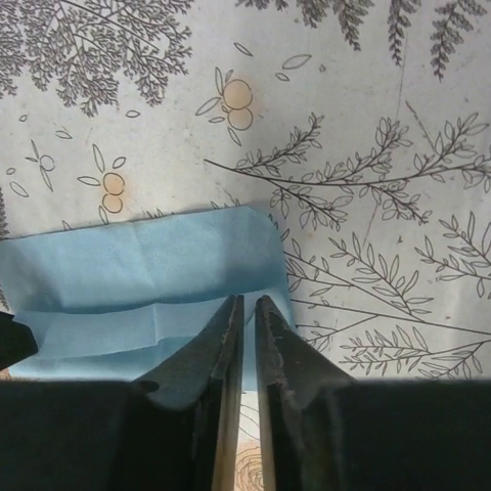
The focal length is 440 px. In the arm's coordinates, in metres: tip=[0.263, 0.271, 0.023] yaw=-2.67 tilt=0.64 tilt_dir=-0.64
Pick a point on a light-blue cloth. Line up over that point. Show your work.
Light-blue cloth: pixel (118, 286)
Spot straight below the gripper: (264, 284)
Offset right in the picture: about -0.065 m
Offset up in the picture: about -0.008 m
Picture right, in the arm's axes = (cos(yaw), sin(yaw)) = (cos(-2.67), sin(-2.67)) = (-0.891, -0.454)
Picture up, in the arm's axes = (-sin(yaw), cos(yaw)) = (0.454, -0.891)
Move = offset right * picture right + offset up * picture up = -0.065 * (-0.891, -0.454) + (-0.008) * (0.454, -0.891) = (0.054, 0.037) m
Target = tip + move = (0.263, 0.271) + (0.054, 0.037) = (0.317, 0.308) m
Length of the move = sqrt(0.054^2 + 0.037^2) = 0.065 m
Lined up already (within 0.02 m)? 0.065 >= 0.02, so no
